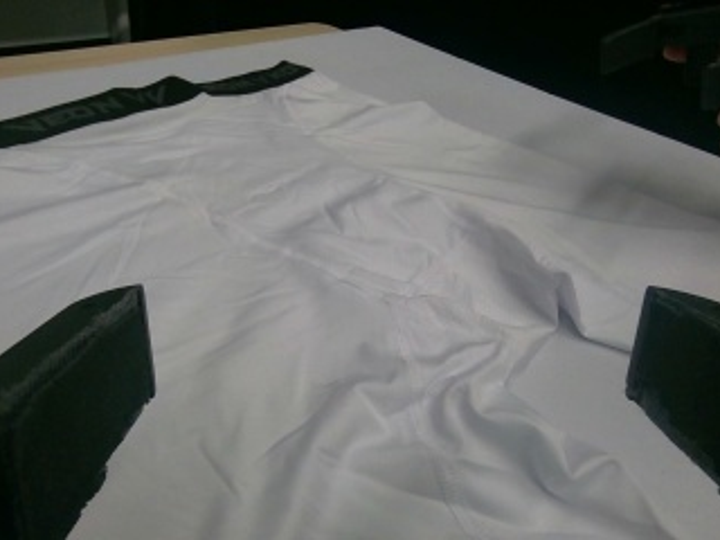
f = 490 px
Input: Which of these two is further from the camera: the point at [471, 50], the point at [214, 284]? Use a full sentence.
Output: Out of the point at [471, 50] and the point at [214, 284], the one further from the camera is the point at [471, 50].
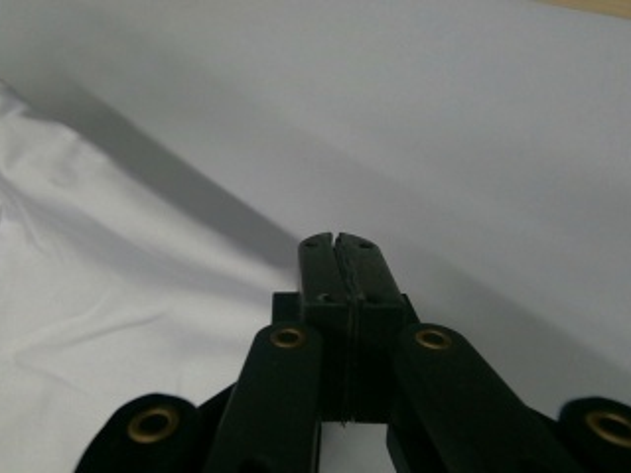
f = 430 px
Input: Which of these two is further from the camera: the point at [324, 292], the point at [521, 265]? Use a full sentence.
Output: Out of the point at [324, 292] and the point at [521, 265], the one further from the camera is the point at [521, 265].
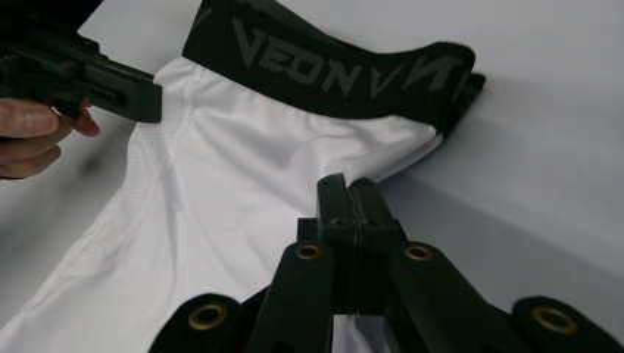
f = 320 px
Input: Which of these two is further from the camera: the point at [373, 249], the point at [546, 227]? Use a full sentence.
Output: Out of the point at [373, 249] and the point at [546, 227], the one further from the camera is the point at [546, 227].
